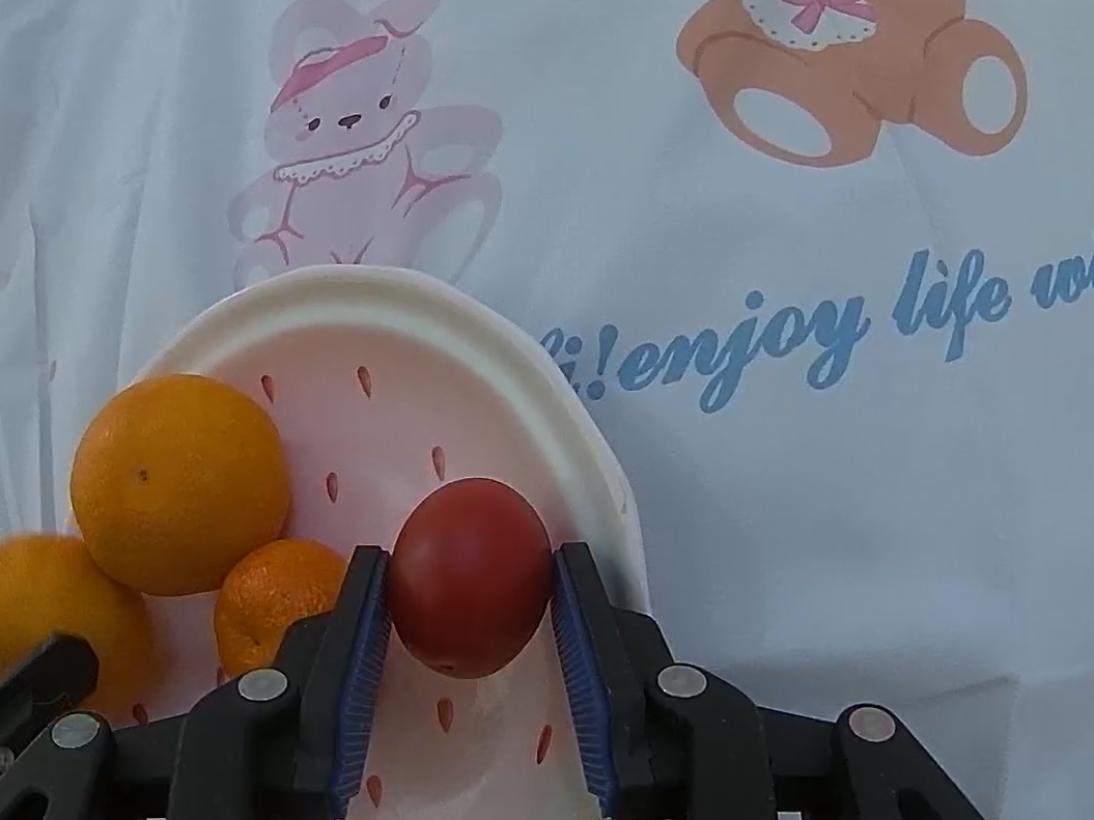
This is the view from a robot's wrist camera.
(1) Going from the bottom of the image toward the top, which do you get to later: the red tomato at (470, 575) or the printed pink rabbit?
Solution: the printed pink rabbit
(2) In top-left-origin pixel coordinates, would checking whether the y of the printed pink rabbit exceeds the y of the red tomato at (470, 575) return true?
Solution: no
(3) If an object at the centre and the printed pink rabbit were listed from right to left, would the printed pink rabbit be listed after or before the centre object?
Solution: after
